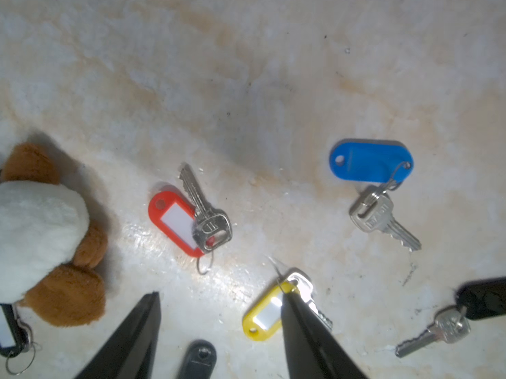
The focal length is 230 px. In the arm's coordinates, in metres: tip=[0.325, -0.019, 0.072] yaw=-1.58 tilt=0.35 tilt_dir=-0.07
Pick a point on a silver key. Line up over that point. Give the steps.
Silver key: pixel (211, 229)
Going straight down, the gripper lands at: (226, 244)
Gap right in the image: about -0.010 m
Gap up in the image: about 0.010 m
Image right, in the arm's axes = (cos(yaw), sin(yaw)) = (cos(-1.58), sin(-1.58)) = (-0.009, -1.000)
Image up, in the arm's axes = (-sin(yaw), cos(yaw)) = (1.000, -0.009)
Move = gap right * image right + gap up * image up = -0.010 * (-0.009, -1.000) + 0.010 * (1.000, -0.009) = (0.010, 0.010) m
Target = tip + move = (0.325, -0.019) + (0.010, 0.010) = (0.335, -0.009) m
Length of the move = sqrt(0.010^2 + 0.010^2) = 0.014 m
Lined up before the move (within 0.02 m)? 0.014 < 0.02, so yes
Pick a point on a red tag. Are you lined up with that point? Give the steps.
Red tag: pixel (170, 211)
Going straight down, the gripper lands at: (226, 244)
Gap right in the image: about -0.036 m
Gap up in the image: about 0.022 m
Image right, in the arm's axes = (cos(yaw), sin(yaw)) = (cos(-1.58), sin(-1.58)) = (-0.009, -1.000)
Image up, in the arm's axes = (-sin(yaw), cos(yaw)) = (1.000, -0.009)
Move = gap right * image right + gap up * image up = -0.036 * (-0.009, -1.000) + 0.022 * (1.000, -0.009) = (0.022, 0.036) m
Target = tip + move = (0.325, -0.019) + (0.022, 0.036) = (0.347, 0.017) m
Length of the move = sqrt(0.022^2 + 0.036^2) = 0.042 m
Lined up (within 0.02 m)? 0.042 >= 0.02, so no
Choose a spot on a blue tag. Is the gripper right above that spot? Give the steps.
Blue tag: pixel (359, 161)
Going straight down, the gripper lands at: (226, 244)
Gap right in the image: about 0.083 m
Gap up in the image: about 0.051 m
Image right, in the arm's axes = (cos(yaw), sin(yaw)) = (cos(-1.58), sin(-1.58)) = (-0.009, -1.000)
Image up, in the arm's axes = (-sin(yaw), cos(yaw)) = (1.000, -0.009)
Move = gap right * image right + gap up * image up = 0.083 * (-0.009, -1.000) + 0.051 * (1.000, -0.009) = (0.050, -0.083) m
Target = tip + move = (0.325, -0.019) + (0.050, -0.083) = (0.375, -0.102) m
Length of the move = sqrt(0.050^2 + (-0.083)^2) = 0.097 m
Lined up (within 0.02 m)? 0.097 >= 0.02, so no
